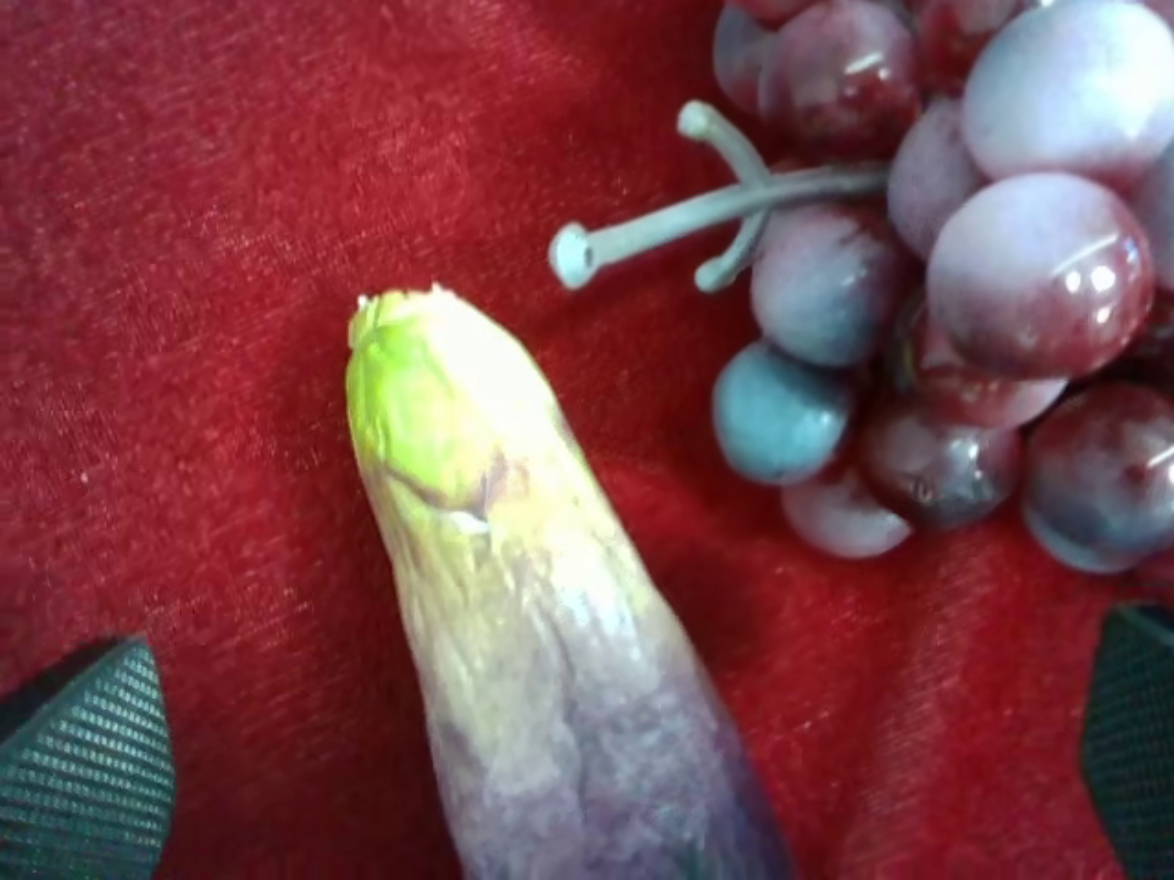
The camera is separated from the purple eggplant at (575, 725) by 12.3 centimeters.
